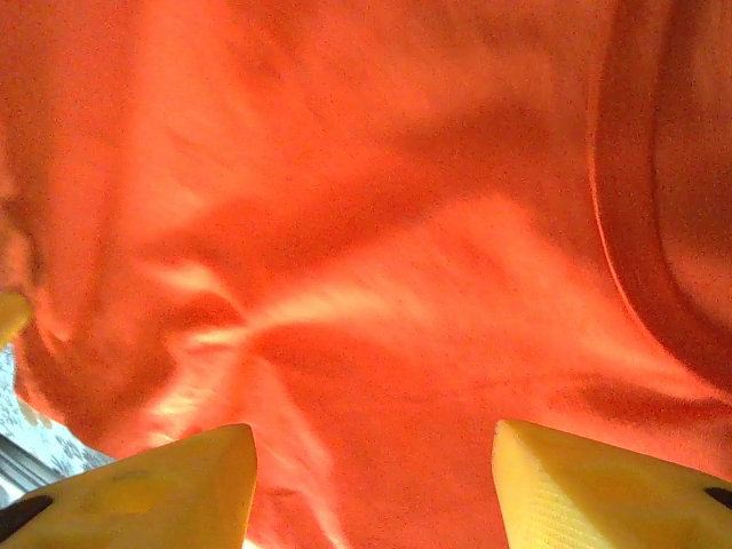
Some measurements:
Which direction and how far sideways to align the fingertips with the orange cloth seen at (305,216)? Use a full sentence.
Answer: The left-right offset of the orange cloth with respect to the end effector is 1.0 inches left.
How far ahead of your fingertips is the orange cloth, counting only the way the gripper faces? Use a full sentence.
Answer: Depth-wise, along the approach, the orange cloth lies in front of the fingers by 4.2 inches.
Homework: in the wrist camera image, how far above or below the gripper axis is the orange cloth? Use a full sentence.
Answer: In end-effector coordinates, the vertical delta from the gripper's pointing axis to the orange cloth is 0.6 inches up.
